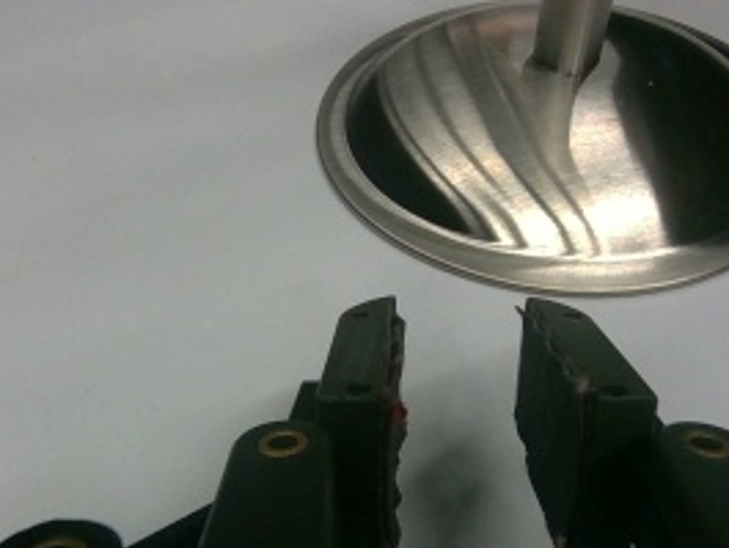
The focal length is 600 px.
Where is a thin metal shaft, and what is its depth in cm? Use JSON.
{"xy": [581, 31], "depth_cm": 15.3}
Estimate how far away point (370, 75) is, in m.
0.193
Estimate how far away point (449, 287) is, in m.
0.146
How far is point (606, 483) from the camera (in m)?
0.071
